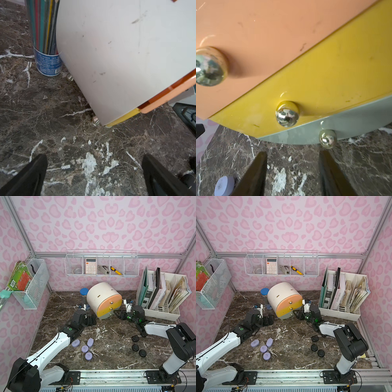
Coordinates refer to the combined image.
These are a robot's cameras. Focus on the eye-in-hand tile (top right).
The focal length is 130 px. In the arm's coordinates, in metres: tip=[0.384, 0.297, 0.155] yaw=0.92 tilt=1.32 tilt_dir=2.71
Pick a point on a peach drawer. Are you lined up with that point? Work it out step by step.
Peach drawer: at (246, 16)
Spot straight below the gripper: (362, 187)
Error right in the picture ~ 0.039 m, after correcting for the viewing angle (in raw pixels, the point is left of the landing spot)
Error up in the picture ~ 0.028 m
Picture right, in the arm's axes = (cos(yaw), sin(yaw)) = (cos(0.92), sin(0.92)) = (0.606, 0.796)
Picture up, in the arm's axes = (-sin(yaw), cos(yaw)) = (-0.796, 0.606)
Move = error right * picture right + error up * picture up = 0.039 * (0.606, 0.796) + 0.028 * (-0.796, 0.606) = (0.001, 0.048) m
Goal = tip + move = (0.384, 0.297) + (0.001, 0.048) = (0.385, 0.345) m
Length of the move = sqrt(0.001**2 + 0.048**2) = 0.048 m
Lined up (within 0.02 m)? 0.048 >= 0.02, so no
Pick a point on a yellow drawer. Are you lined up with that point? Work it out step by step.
Yellow drawer: at (359, 71)
Spot straight below the gripper: (362, 187)
Error right in the picture ~ 0.065 m, after correcting for the viewing angle (in raw pixels, the point is left of the landing spot)
Error up in the picture ~ 0.020 m
Picture right, in the arm's axes = (cos(yaw), sin(yaw)) = (cos(0.92), sin(0.92)) = (0.606, 0.796)
Picture up, in the arm's axes = (-sin(yaw), cos(yaw)) = (-0.796, 0.606)
Move = error right * picture right + error up * picture up = 0.065 * (0.606, 0.796) + 0.020 * (-0.796, 0.606) = (0.023, 0.064) m
Goal = tip + move = (0.384, 0.297) + (0.023, 0.064) = (0.407, 0.361) m
Length of the move = sqrt(0.023**2 + 0.064**2) = 0.068 m
Lined up (within 0.02 m)? 0.068 >= 0.02, so no
